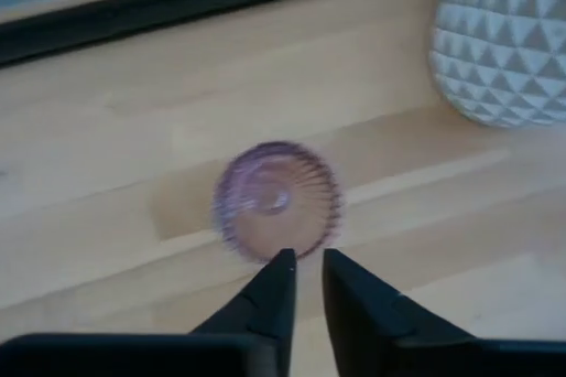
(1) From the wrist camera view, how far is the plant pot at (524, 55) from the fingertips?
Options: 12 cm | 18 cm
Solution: 18 cm
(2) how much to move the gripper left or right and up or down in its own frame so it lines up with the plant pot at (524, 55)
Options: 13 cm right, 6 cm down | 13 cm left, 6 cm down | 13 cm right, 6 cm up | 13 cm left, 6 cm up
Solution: 13 cm right, 6 cm up
